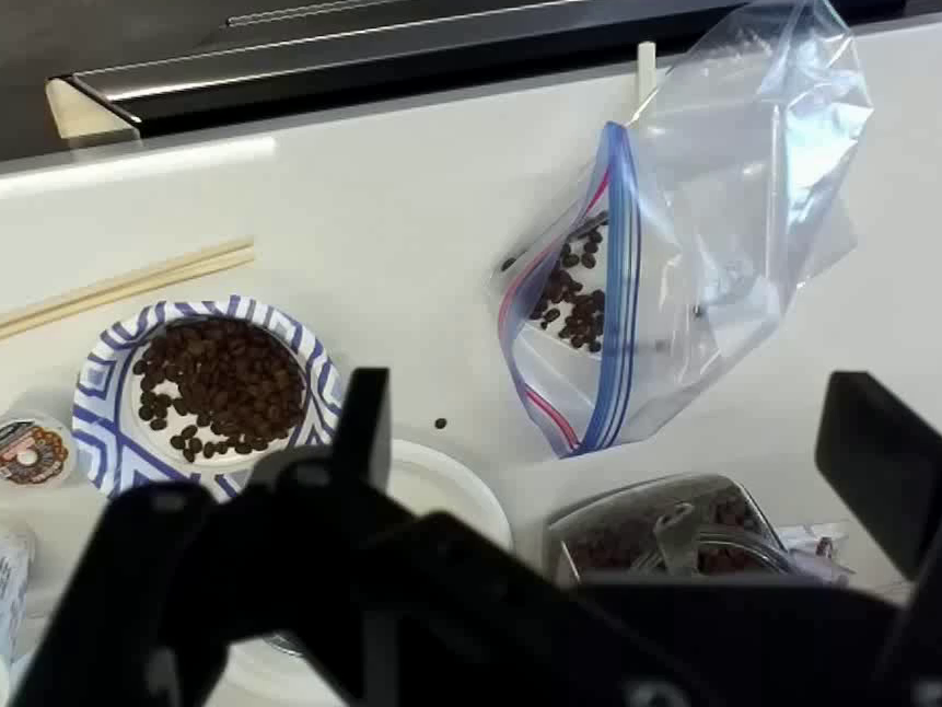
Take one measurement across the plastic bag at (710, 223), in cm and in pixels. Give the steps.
Actual size ≈ 14.1 cm
Edge pixels: (621, 125), (786, 307)
Size in the image = √((786 - 621)² + (307 - 125)²) = 246 px
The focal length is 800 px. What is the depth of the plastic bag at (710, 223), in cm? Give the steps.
Distance = focal length · actual size / size in the image = 800 · 14.1 / 246 = 45.9 cm
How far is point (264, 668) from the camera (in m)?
0.563
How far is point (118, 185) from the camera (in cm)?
44.2
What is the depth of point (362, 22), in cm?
50.7
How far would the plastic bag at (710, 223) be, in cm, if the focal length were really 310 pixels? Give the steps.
Distance = focal length · actual size / size in the image = 310 · 14.1 / 246 = 17.8 cm
